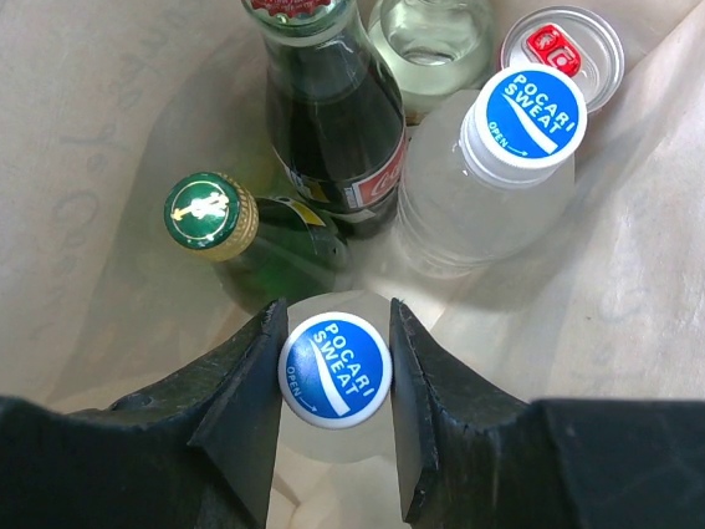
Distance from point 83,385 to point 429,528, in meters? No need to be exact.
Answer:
roughly 0.18 meters
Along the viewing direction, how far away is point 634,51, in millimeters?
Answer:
209 millimeters from the camera.
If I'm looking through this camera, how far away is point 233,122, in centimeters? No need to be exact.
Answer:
That's 21 centimeters.
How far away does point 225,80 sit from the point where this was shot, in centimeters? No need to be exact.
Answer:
Maybe 19 centimeters.
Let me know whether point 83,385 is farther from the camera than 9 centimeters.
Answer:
Yes.
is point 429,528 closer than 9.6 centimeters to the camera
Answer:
Yes.
